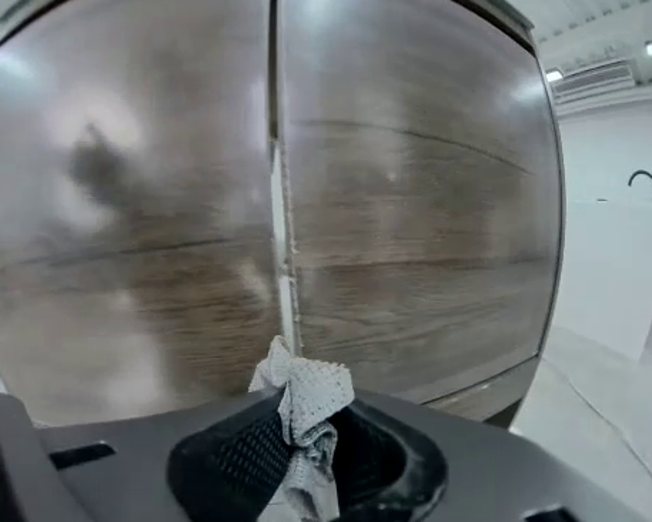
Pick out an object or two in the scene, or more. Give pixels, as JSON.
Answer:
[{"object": "cloth", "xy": [308, 405]}]

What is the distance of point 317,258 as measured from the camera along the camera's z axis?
1.037 feet

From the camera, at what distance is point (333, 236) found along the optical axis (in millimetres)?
321

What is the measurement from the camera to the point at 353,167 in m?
0.325

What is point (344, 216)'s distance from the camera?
1.062ft

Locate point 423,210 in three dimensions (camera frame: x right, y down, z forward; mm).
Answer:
(167, -89, 355)

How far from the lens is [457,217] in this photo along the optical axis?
0.373m

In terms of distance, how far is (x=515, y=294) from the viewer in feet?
1.377

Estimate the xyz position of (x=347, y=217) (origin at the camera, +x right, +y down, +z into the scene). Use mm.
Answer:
(33, -66, 325)

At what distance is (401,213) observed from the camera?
34.6cm

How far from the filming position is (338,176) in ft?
1.052
